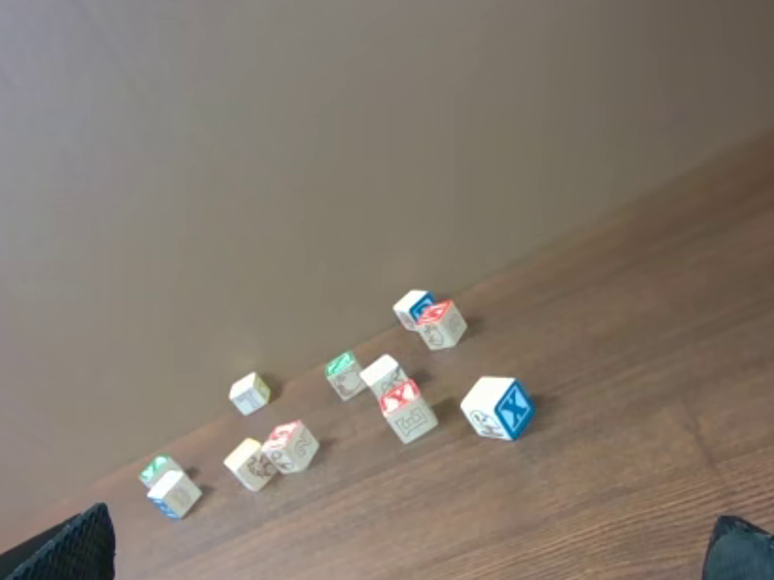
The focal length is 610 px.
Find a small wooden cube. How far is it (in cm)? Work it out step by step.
Pixel: (291, 444)
Edge pixels: (274, 430), (308, 465)
Apparent span = √((308 - 274)² + (465 - 430)²) = 49 px
True span ≈ 4.2 cm
Distance from the camera = focal length · true span / apparent span = 610 · 4.2 / 49 = 52.3 cm
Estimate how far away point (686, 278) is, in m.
0.450
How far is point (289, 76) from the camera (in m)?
0.566
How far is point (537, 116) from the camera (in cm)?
58.0
